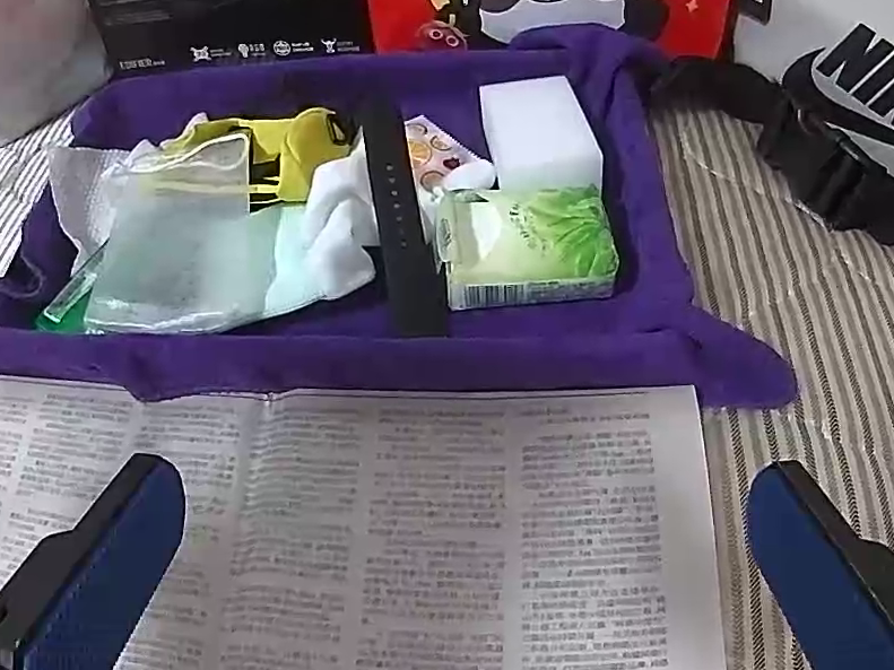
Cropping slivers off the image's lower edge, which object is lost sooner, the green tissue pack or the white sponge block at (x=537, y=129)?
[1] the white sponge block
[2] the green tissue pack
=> 2
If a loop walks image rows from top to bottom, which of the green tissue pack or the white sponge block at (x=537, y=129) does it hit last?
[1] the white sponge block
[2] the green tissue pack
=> 2
